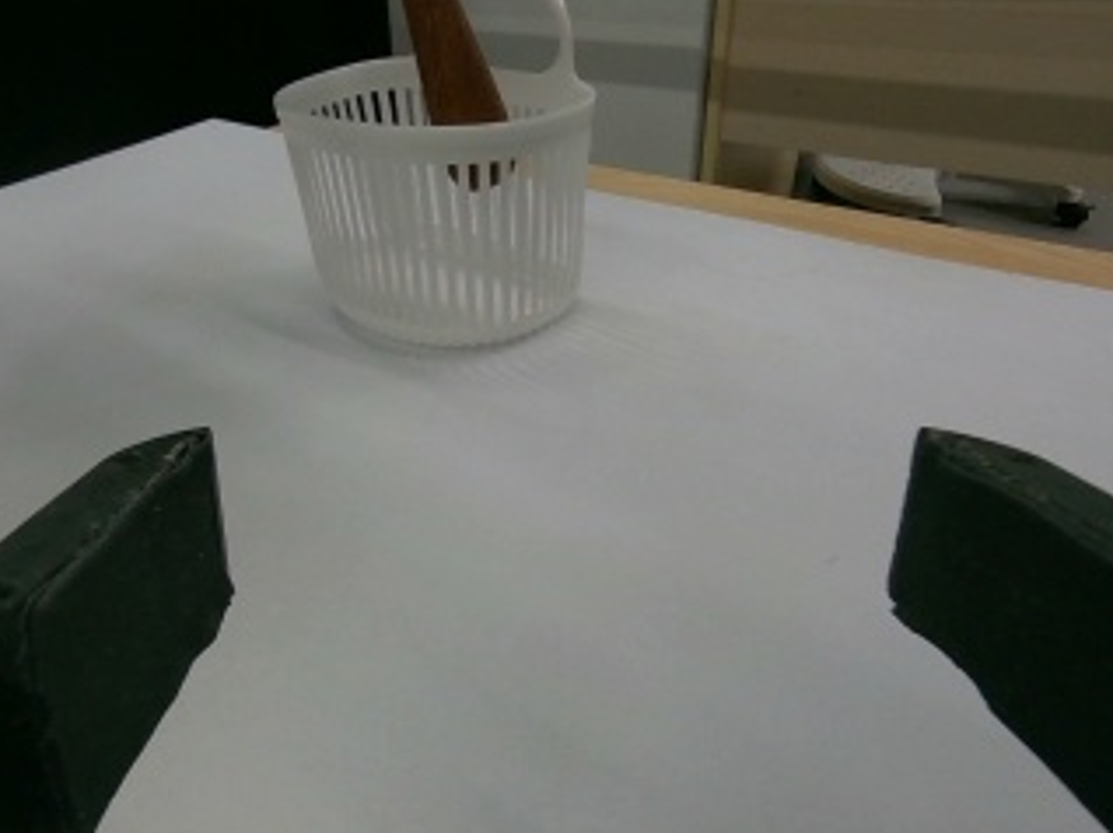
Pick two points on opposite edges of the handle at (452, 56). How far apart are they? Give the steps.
Physical span ≈ 2.6 cm
Opposite edges: (419, 64), (481, 51)
Span in pixels = sqrt((481 - 419)^2 + (64 - 51)^2) = 63 px
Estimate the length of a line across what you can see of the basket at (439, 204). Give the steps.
Physical span ≈ 12.5 cm
Opposite edges: (310, 239), (589, 146)
Span in pixels = sqrt((589 - 310)^2 + (239 - 146)^2) = 294 px
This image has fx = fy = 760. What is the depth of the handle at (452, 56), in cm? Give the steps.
Depth = focal length * physical span / span in pixels = 760 * 2.6 / 63 = 31.4 cm
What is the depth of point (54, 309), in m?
0.38
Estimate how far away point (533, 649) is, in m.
0.20
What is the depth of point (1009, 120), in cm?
117.2
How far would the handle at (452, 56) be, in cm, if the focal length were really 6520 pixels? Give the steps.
Depth = focal length * physical span / span in pixels = 6520 * 2.6 / 63 = 269.1 cm
